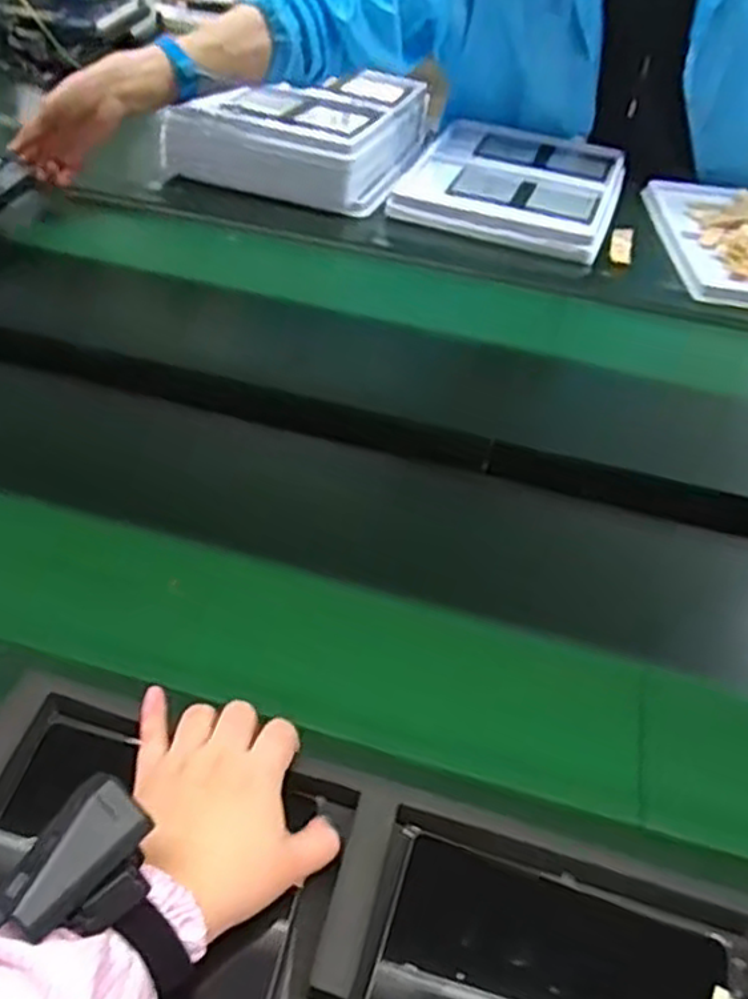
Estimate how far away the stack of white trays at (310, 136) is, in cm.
110.8
